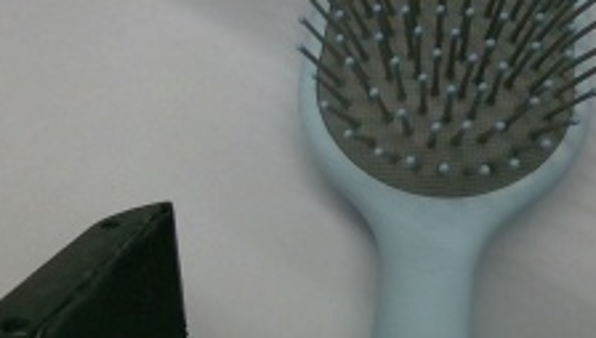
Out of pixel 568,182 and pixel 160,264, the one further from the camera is pixel 568,182.
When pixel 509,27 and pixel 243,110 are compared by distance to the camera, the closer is pixel 509,27.
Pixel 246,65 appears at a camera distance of 6.6 in.
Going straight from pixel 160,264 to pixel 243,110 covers 3.2 in.
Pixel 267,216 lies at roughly 6.0 in from the camera.
